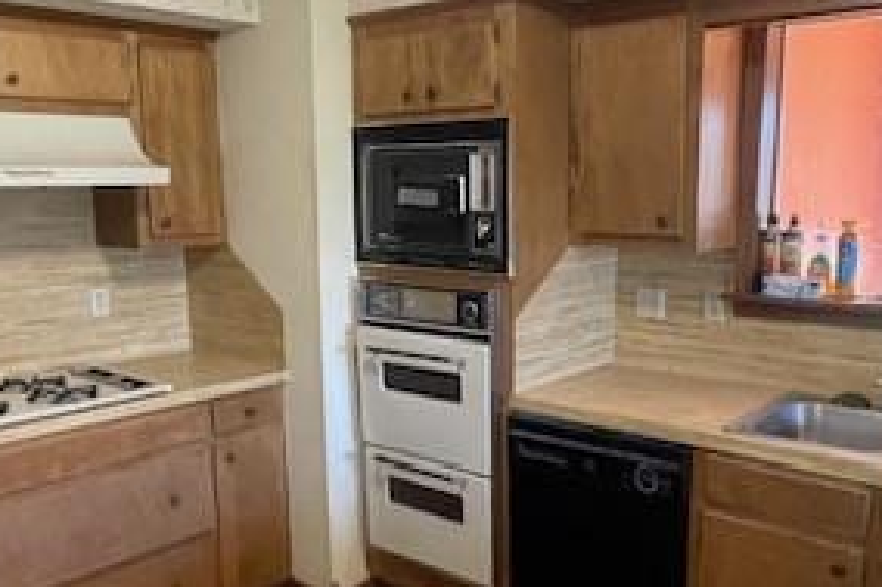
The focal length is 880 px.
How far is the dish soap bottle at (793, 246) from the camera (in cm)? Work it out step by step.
Edge pixels: (793, 214), (791, 276)
Actual span ≈ 20.5 cm
Span in the image = sqrt((793 - 791)^2 + (276 - 214)^2) = 62 px
Distance = focal length * actual span / span in the image = 880 * 20.5 / 62 = 291.0 cm
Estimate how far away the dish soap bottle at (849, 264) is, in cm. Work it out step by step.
Edge pixels: (851, 219), (845, 299)
Actual span ≈ 26.0 cm
Span in the image = sqrt((851 - 845)^2 + (299 - 219)^2) = 80 px
Distance = focal length * actual span / span in the image = 880 * 26.0 / 80 = 286.0 cm
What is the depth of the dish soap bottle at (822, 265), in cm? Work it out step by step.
Edge pixels: (822, 227), (819, 295)
Actual span ≈ 22.8 cm
Span in the image = sqrt((822 - 819)^2 + (295 - 227)^2) = 68 px
Distance = focal length * actual span / span in the image = 880 * 22.8 / 68 = 295.1 cm
